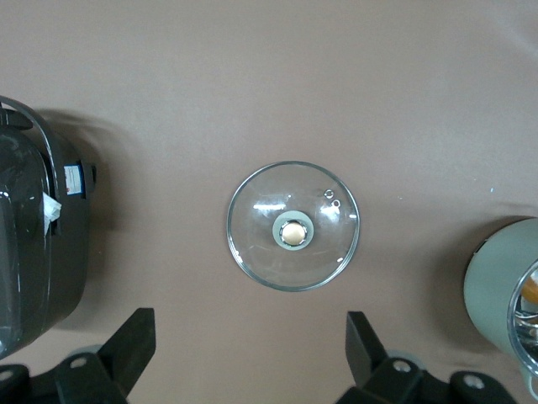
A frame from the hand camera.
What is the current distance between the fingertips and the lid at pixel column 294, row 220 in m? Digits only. 0.388
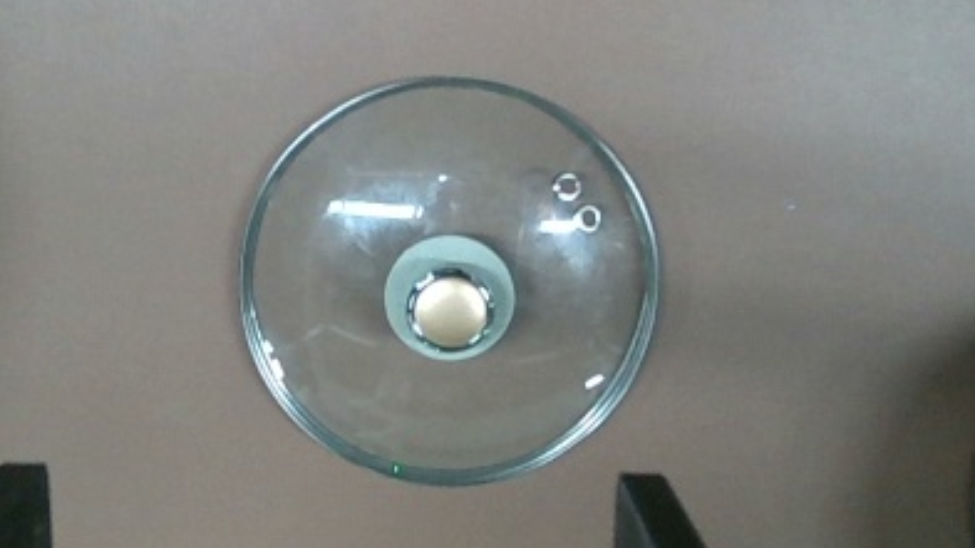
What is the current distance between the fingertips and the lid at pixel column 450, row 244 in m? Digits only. 0.364
